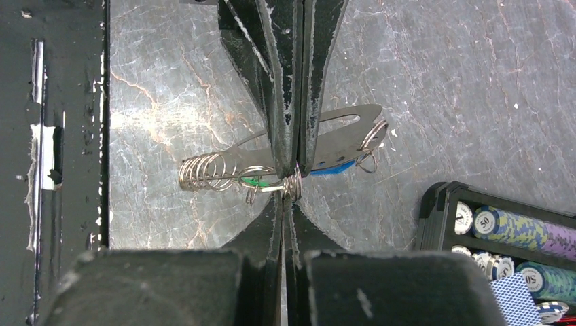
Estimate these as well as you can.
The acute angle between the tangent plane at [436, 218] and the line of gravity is 3°.
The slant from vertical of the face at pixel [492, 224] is 5°.
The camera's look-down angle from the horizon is 78°.
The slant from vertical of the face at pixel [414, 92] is 90°.
